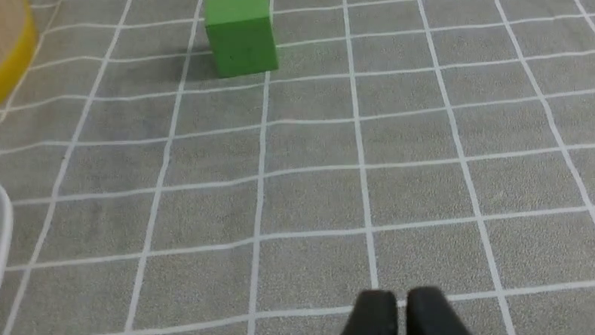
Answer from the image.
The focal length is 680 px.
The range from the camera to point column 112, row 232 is 321 mm.
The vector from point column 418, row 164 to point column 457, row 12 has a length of 145 mm.
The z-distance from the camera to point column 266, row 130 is 361 mm.
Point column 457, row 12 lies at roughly 426 mm from the camera.
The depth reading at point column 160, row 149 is 363 mm.
